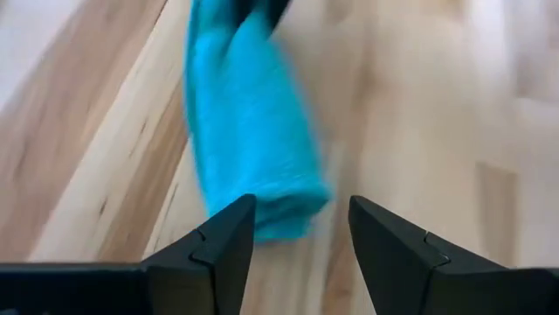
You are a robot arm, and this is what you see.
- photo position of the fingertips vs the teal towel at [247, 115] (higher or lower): lower
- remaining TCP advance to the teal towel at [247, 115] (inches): 1.5
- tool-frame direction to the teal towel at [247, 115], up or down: up
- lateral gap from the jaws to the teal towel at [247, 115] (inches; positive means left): 1.1
